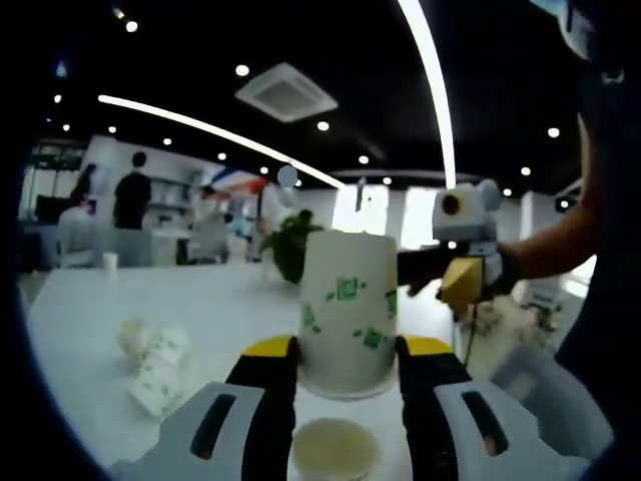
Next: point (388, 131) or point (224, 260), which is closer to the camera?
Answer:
point (224, 260)
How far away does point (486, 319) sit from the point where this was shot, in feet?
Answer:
8.9
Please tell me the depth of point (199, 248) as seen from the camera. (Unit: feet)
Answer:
6.8
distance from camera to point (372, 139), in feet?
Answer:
11.6
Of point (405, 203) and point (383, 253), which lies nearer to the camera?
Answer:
point (383, 253)
